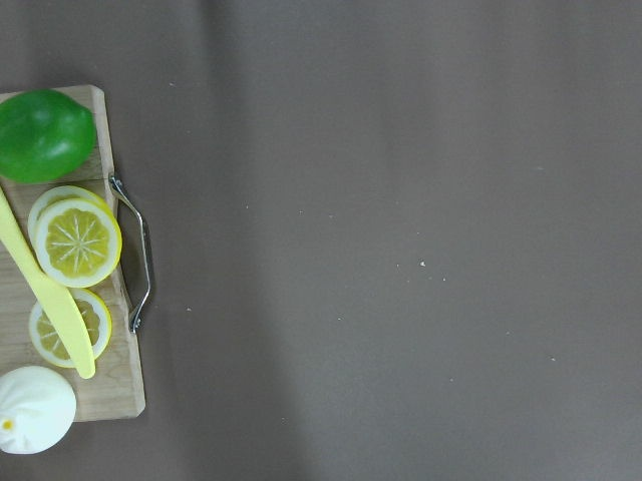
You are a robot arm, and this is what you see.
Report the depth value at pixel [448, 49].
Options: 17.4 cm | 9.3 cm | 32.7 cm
32.7 cm
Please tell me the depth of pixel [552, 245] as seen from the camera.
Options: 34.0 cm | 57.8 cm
34.0 cm
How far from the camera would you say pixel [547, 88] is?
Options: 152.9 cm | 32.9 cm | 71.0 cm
32.9 cm
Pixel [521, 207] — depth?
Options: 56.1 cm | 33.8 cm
33.8 cm
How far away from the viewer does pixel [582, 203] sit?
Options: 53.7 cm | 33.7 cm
33.7 cm
